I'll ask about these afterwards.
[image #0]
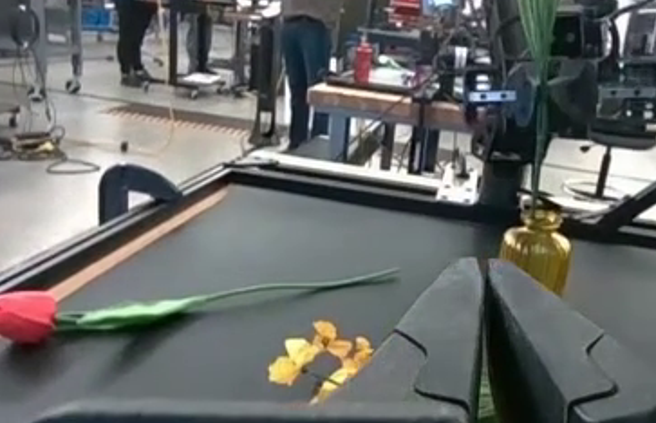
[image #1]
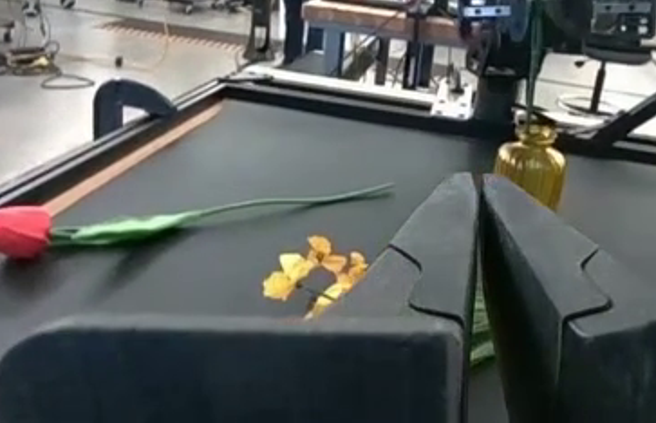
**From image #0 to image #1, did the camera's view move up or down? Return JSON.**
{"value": "down"}

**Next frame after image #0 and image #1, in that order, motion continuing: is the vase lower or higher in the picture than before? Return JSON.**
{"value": "higher"}

